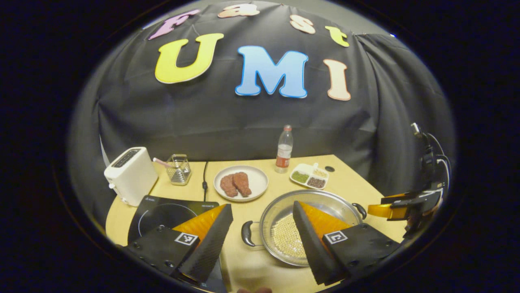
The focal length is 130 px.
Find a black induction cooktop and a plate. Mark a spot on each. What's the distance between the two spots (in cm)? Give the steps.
Black induction cooktop: pixel (163, 212), depth ≈ 25.9 cm
Plate: pixel (257, 177), depth ≈ 52.8 cm
Gap in the image plane ≈ 28.6 cm
Depth gap = 52.8 - 25.9 = 26.9 cm
Distance = √(gap in the image plane² + depth gap²) = √(28.6² + 26.9²) = 39.3 cm
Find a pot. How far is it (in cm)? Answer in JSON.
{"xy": [320, 198], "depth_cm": 34.0}
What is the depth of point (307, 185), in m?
0.459
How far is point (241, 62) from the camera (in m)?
0.484
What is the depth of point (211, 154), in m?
0.654
